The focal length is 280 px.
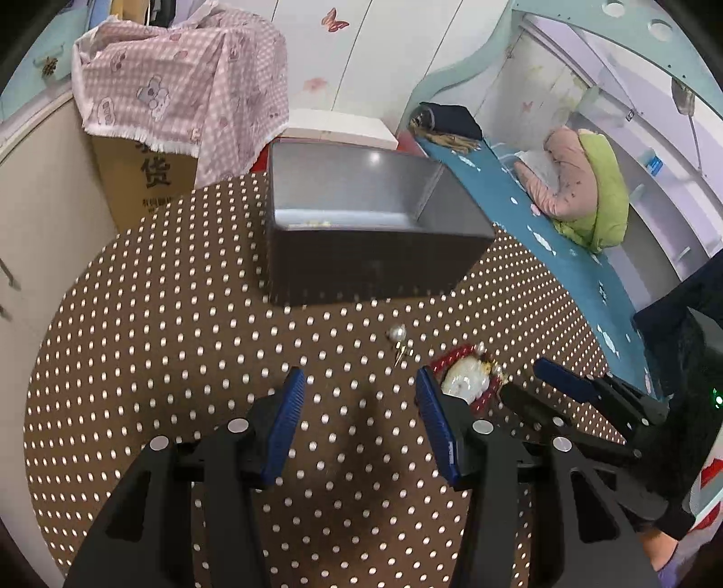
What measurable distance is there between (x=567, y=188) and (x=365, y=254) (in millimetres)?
1411

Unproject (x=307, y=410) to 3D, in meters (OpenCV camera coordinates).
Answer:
(-0.030, 0.059, 0.143)

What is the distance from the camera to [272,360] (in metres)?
0.153

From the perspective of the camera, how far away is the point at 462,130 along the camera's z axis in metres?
1.115

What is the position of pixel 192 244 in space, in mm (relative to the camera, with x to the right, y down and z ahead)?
(-128, -44, 179)

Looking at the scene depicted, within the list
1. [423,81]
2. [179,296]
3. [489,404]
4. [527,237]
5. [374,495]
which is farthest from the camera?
[423,81]

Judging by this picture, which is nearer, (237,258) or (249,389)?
(249,389)

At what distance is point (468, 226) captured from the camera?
0.192 meters

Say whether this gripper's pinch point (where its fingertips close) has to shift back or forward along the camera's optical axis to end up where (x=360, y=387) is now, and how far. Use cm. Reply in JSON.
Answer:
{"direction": "forward", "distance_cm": 2.9}

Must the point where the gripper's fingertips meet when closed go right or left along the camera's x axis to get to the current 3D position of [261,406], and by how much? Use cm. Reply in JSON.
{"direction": "left", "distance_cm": 3.5}

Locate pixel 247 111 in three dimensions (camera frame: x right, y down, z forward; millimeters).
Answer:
(-329, -546, 612)

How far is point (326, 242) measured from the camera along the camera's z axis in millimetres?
133

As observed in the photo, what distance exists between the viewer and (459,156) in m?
1.153

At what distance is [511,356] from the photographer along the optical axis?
205 millimetres

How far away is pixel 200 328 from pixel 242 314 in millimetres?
29

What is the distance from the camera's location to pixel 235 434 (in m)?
0.069

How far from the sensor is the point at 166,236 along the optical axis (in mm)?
175

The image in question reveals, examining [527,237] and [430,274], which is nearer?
[430,274]

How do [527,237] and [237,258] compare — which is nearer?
[237,258]

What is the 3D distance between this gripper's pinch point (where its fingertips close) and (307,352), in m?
0.046

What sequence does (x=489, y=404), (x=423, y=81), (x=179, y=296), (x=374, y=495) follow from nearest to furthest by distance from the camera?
1. (x=374, y=495)
2. (x=179, y=296)
3. (x=489, y=404)
4. (x=423, y=81)

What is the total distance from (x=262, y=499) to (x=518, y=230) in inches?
43.94

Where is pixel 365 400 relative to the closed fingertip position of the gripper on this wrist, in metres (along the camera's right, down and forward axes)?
(0.002, 0.021, 0.026)

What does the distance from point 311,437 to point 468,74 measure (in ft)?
5.470

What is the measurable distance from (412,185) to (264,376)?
0.192 m

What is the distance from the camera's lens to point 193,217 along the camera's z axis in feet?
0.639

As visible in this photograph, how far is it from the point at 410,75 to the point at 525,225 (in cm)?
94.3
